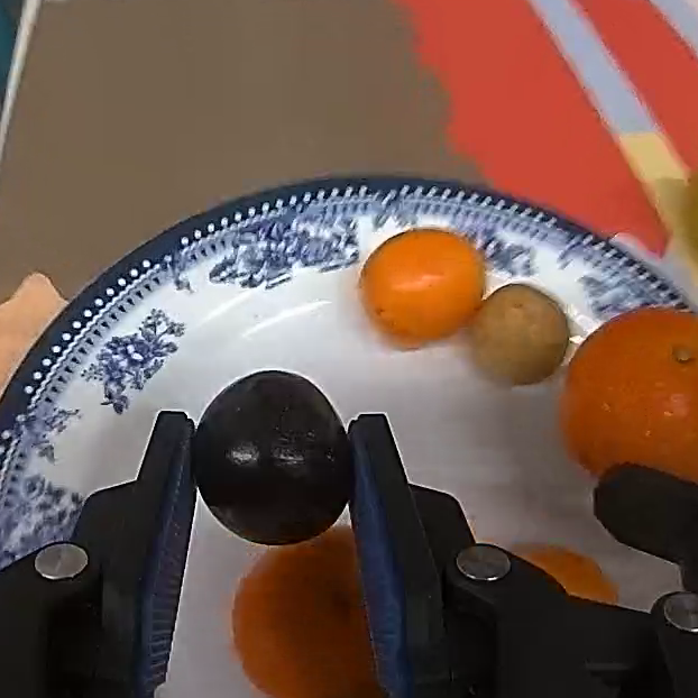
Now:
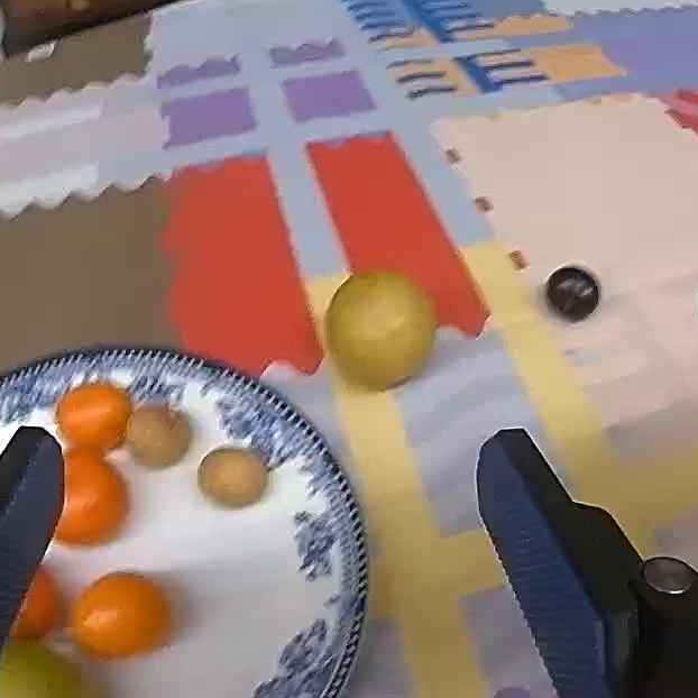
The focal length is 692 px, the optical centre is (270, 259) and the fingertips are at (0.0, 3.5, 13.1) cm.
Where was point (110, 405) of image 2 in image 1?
[457, 269]
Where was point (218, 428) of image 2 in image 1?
[589, 318]
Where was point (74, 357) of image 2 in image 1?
[352, 189]
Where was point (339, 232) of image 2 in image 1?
[633, 85]
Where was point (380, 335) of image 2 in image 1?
out of view
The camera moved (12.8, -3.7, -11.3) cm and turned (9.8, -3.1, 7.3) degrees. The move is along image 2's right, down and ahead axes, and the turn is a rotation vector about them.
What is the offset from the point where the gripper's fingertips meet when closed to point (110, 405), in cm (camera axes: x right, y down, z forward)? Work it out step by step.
Same point in image 1: (457, 269)
Lens distortion: small
Without the rotation = (457, 269) rotated by (-9.8, 3.1, -7.3) degrees = (508, 362)
Shift in x = 508 − 110 = 398 px
Pixels from centre = 508 − 270 = 238 px
Depth = (focal length × move right − pixels from centre × move ahead) / shift = (692 × 12.8 − 238 × (-11.3)) / 398 = (8857.6 − (-2689.4)) / 398 = 11547 / 398 = 29.0 cm
Right of the camera ≈ -7.0 cm
Down from the camera ≈ 6.4 cm
From the fingertips = (right, down, depth) − fingertips = (-7.0, 6.4, 29.0) − (0.0, 3.5, 13.1) = (-7.0, 2.9, 15.9) cm
Between the fingers? no
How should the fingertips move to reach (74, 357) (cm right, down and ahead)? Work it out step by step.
Same point in image 1: (352, 189)
Lens distortion: small
Without the rotation = (352, 189) rotated by (-9.8, 3.1, -7.3) degrees = (388, 295)
Shift in x = 388 − 74 = 314 px
Pixels from centre = 388 − 270 = 118 px
Depth = (focal length × move right − pixels from centre × move ahead) / shift = (692 × 12.8 − 118 × (-11.3)) / 314 = (8857.6 − (-1333.4)) / 314 = 10191 / 314 = 32.5 cm
Right of the camera ≈ -9.6 cm
Down from the camera ≈ 4.8 cm
From the fingertips = (right, down, depth) − fingertips = (-9.6, 4.8, 32.5) − (0.0, 3.5, 13.1) = (-9.6, 1.3, 19.4) cm
Between the fingers? no
